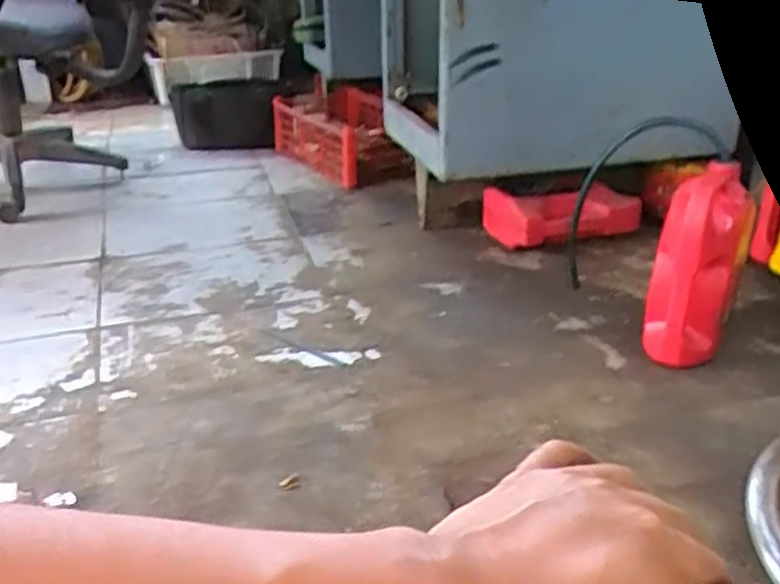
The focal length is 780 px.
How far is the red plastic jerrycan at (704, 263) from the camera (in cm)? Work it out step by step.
Edge pixels: (724, 161), (672, 367)
True size ≈ 30.3 cm
Apparent size = √((724 − 672)² + (367 − 161)²) = 212 px
Depth = focal length × true size / apparent size = 780 × 30.3 / 212 = 111.5 cm
